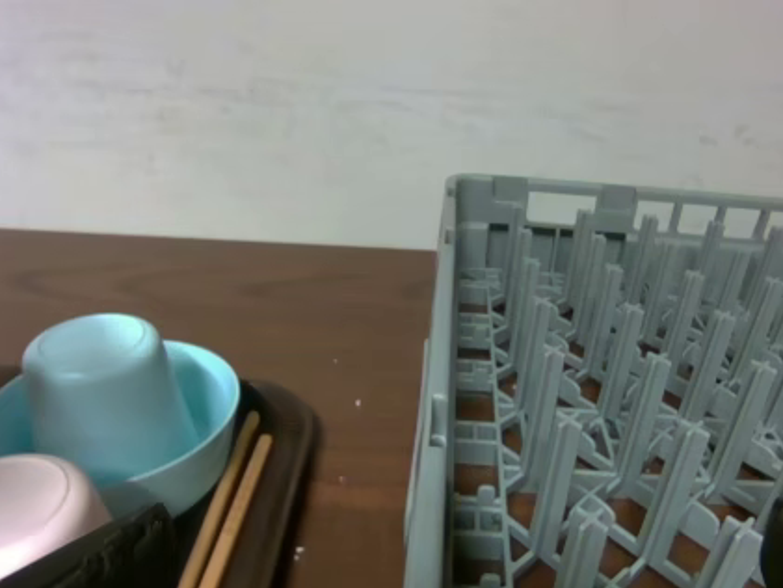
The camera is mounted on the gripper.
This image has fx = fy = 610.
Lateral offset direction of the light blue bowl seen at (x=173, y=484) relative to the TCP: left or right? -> Easy: left.
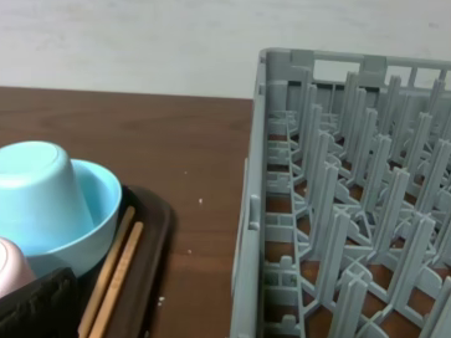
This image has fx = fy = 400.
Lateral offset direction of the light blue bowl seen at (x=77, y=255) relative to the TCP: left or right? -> Easy: left.
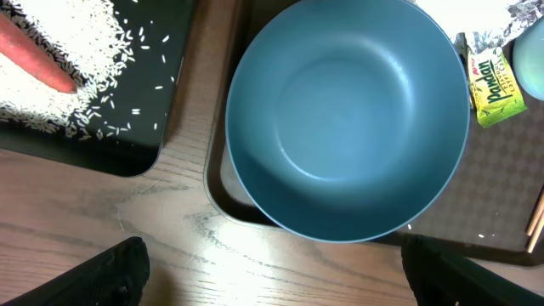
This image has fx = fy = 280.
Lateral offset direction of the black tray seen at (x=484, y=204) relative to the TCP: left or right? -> Easy: right.
